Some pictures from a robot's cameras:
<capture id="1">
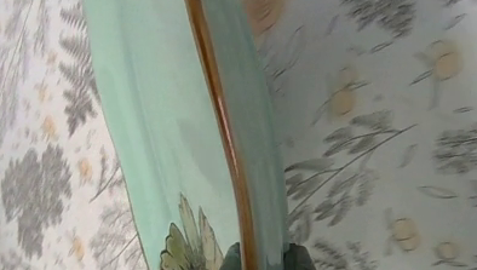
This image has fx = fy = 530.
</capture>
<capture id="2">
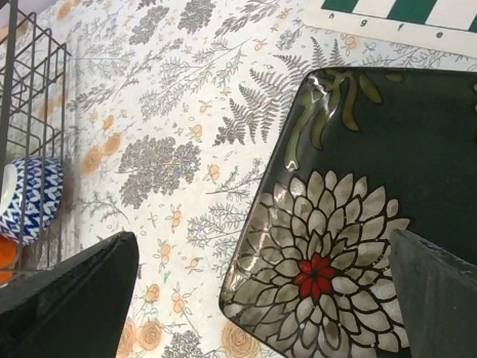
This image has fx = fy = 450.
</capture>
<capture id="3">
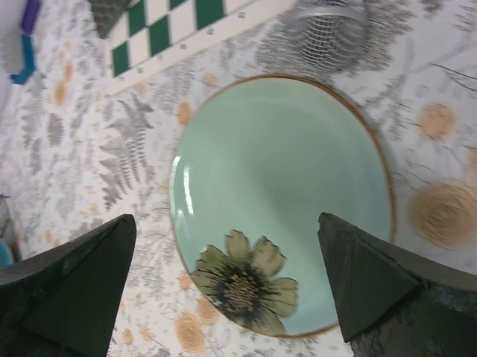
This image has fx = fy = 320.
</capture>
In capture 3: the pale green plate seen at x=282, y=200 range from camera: 26.1 centimeters.
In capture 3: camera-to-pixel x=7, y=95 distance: 64.3 centimeters.
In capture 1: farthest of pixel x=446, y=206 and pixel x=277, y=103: Pixel x=277, y=103.
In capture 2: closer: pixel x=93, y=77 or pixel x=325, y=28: Pixel x=325, y=28.
